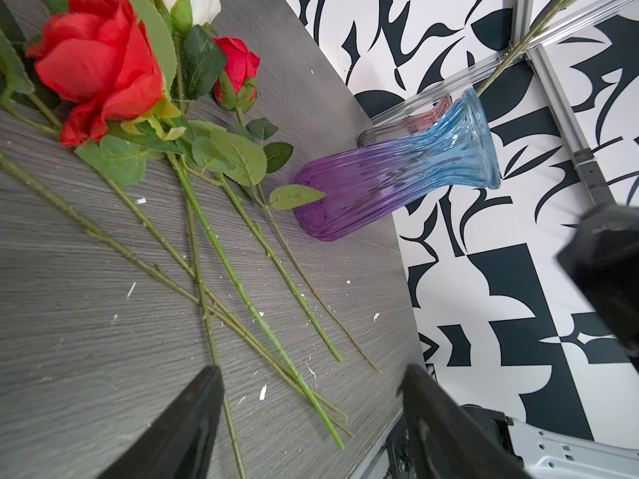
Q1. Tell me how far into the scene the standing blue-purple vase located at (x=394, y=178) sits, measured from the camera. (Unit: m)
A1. 0.307

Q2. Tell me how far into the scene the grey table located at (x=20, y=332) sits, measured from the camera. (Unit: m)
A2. 0.124

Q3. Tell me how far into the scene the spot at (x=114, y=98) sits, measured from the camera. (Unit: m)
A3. 0.133

